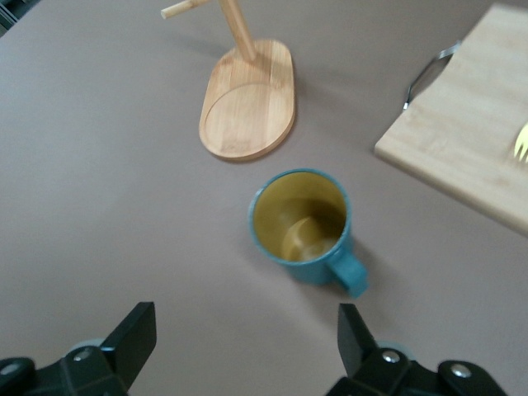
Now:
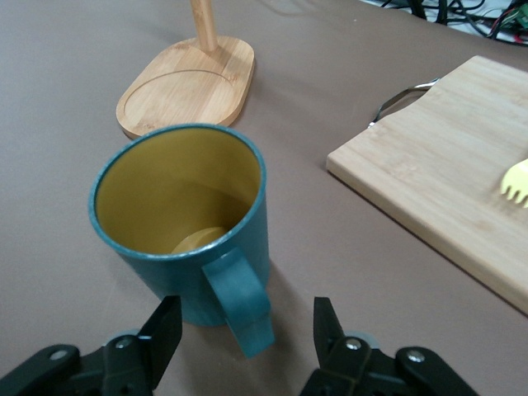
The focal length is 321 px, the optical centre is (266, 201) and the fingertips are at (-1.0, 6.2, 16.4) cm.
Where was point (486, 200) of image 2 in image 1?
[503, 161]
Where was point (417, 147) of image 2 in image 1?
[445, 123]
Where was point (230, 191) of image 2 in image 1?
[316, 198]
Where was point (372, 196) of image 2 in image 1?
[414, 173]
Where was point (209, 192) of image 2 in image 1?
[302, 200]
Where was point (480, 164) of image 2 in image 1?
[499, 128]
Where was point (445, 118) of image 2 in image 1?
[467, 87]
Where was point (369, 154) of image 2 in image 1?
[407, 138]
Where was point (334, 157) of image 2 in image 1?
[380, 146]
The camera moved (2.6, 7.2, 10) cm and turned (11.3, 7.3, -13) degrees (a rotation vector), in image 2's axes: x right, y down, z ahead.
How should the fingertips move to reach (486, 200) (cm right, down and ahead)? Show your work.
In image 1: (503, 161)
Lens distortion: small
With the camera's turn undone = (503, 161) rotated by (-11.3, -7.3, 13) degrees = (443, 271)
Shift in y = 271 - 200 = 71 px
Pixels from centre = 271 - 201 = 70 px
Depth = (focal length * move down - pixels from centre * move ahead) / shift = (321 * 7.2 - 70 * 10) / 71 = (2311.2 - 700) / 71 = 1611.2 / 71 = 22.7 cm
Right of the camera = (x - centre x) * depth / focal length = (486 - 266) * 22.7 / 321 = 15.6 cm
Down from the camera = (y - centre y) * depth / focal length = (200 - 201) * 22.7 / 321 = -0.1 cm
From the fingertips = (right, down, depth) - fingertips = (15.6, -0.1, 22.7) - (-1.0, 6.2, 16.4) = (16.6, -6.3, 6.3) cm
If I closed now, would that point be between the fingertips? no
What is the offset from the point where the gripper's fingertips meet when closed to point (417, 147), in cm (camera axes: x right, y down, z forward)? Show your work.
In image 1: (445, 123)
Lens distortion: small
With the camera's turn undone = (445, 123) rotated by (-11.3, -7.3, 13) degrees = (398, 224)
Shift in y = 224 - 147 = 77 px
Pixels from centre = 224 - 201 = 23 px
Depth = (focal length * move down - pixels from centre * move ahead) / shift = (321 * 7.2 - 23 * 10) / 77 = (2311.2 - 230) / 77 = 2081.2 / 77 = 27.0 cm
Right of the camera = (x - centre x) * depth / focal length = (417 - 266) * 27.0 / 321 = 12.7 cm
Down from the camera = (y - centre y) * depth / focal length = (147 - 201) * 27.0 / 321 = -4.5 cm
From the fingertips = (right, down, depth) - fingertips = (12.7, -4.5, 27.0) - (-1.0, 6.2, 16.4) = (13.7, -10.7, 10.6) cm
If I closed now, would that point be between the fingertips? no
